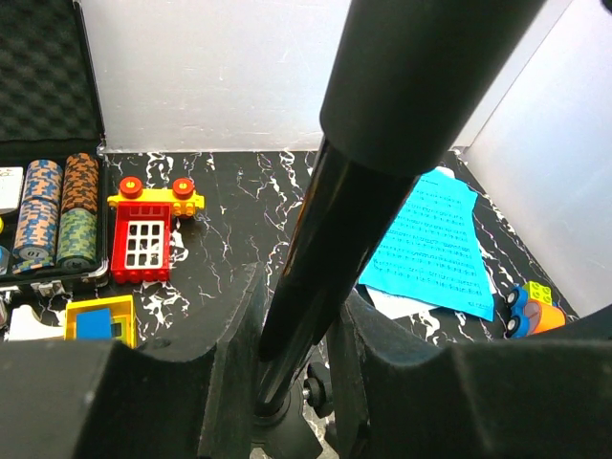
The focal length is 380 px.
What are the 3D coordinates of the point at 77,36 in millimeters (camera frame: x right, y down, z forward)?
(-261, -231, 436)

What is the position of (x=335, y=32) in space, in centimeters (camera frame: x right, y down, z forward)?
(5.3, -29.2, 54.5)

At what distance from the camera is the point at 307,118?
64.3 cm

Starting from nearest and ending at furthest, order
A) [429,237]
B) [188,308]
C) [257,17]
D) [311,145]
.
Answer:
[188,308] < [257,17] < [429,237] < [311,145]

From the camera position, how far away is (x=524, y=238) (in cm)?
66.9

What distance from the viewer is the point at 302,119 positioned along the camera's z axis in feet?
2.105

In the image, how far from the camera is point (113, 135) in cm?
56.6

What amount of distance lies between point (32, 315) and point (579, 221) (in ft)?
2.489

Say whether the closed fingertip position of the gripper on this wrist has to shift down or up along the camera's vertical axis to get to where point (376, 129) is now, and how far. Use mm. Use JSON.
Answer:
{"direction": "up", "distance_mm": 35}

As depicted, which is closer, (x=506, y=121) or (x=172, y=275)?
(x=172, y=275)

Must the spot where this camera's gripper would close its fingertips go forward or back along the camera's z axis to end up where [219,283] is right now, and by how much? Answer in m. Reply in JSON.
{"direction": "forward", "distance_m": 0.331}

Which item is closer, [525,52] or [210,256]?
[210,256]

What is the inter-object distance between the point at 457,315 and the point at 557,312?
0.416 ft

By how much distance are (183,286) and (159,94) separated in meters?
0.282

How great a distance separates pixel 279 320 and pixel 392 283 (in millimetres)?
445

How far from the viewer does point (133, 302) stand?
40.7 centimetres

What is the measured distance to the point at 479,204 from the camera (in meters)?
0.697

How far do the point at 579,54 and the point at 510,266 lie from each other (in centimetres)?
34.9

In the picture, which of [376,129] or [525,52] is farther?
[525,52]

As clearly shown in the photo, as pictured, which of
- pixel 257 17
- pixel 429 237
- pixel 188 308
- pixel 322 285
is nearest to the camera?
pixel 322 285

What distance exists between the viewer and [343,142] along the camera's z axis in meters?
0.065

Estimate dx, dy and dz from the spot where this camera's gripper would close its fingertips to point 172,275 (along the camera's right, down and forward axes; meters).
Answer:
(-0.158, 0.036, 0.323)

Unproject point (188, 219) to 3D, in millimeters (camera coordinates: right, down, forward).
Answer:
(-157, -19, 534)

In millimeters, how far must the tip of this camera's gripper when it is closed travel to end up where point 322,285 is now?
56

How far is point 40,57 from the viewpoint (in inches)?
17.43

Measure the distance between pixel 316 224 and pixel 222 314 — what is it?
0.115 feet

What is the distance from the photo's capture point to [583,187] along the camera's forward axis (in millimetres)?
583
